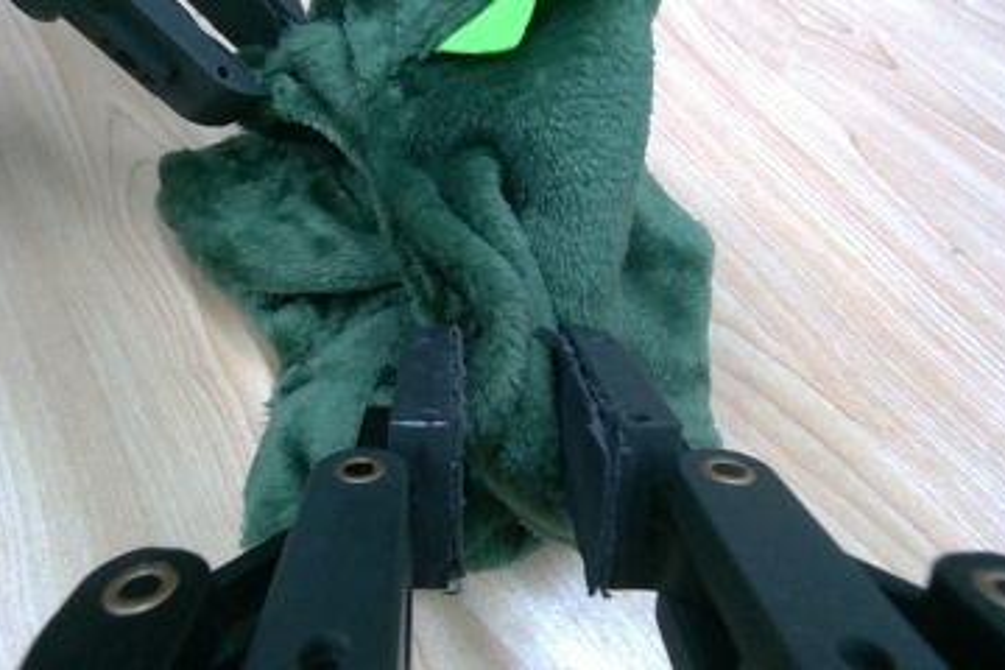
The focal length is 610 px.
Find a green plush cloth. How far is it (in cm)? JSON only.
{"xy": [431, 191], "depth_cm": 13.3}
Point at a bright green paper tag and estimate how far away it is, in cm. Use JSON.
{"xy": [489, 34], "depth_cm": 13.2}
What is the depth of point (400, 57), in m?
0.138
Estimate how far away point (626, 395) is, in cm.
8.1
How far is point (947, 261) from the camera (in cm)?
20.6
